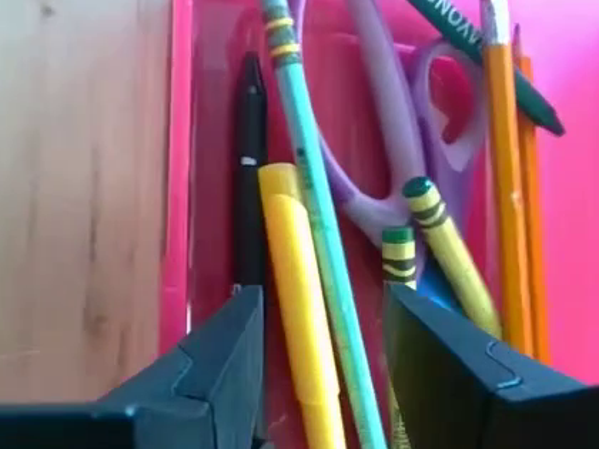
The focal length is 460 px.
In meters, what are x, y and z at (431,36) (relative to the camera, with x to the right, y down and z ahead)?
(0.042, -0.060, 0.150)

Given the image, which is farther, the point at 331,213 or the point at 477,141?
the point at 477,141

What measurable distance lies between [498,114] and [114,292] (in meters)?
0.121

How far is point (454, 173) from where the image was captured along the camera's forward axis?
0.147 metres

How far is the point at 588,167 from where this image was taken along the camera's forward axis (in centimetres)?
17.8

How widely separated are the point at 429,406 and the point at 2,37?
0.123m

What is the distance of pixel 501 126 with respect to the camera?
0.142 metres

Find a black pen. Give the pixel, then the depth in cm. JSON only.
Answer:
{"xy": [248, 166], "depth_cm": 12.3}

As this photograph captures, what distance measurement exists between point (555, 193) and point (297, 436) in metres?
0.125

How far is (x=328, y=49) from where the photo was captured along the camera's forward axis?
0.141 metres

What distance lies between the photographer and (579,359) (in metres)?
0.171

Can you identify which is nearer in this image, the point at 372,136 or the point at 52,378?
the point at 52,378

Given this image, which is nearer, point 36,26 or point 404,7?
point 36,26

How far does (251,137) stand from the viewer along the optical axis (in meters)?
0.124

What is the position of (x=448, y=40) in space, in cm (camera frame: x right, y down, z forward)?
(4.6, -5.7, 14.6)

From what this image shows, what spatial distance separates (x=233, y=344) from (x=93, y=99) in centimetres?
7.8

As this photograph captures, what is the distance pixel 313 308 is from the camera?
4.68 inches

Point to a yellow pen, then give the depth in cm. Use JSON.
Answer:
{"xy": [290, 294], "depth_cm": 11.8}

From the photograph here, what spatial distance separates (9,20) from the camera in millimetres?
108
